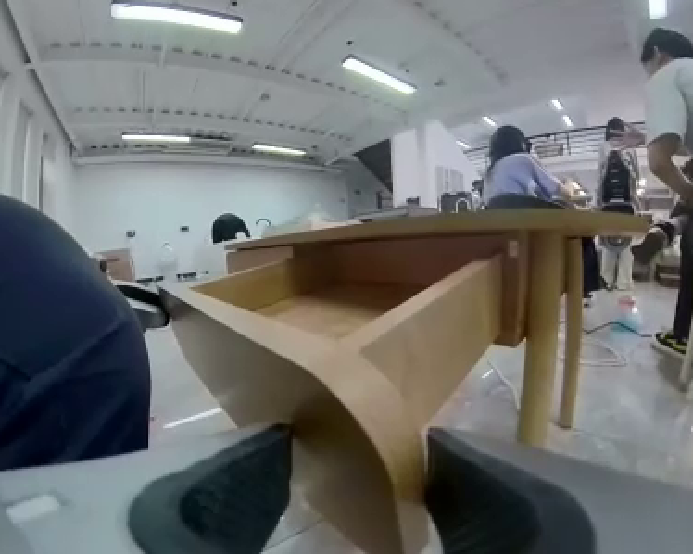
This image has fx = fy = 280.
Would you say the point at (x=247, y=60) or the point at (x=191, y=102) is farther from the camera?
That would be the point at (x=191, y=102).
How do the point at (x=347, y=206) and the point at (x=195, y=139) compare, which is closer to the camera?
Should be the point at (x=195, y=139).
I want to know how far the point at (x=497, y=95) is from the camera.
That's 3.51 m.
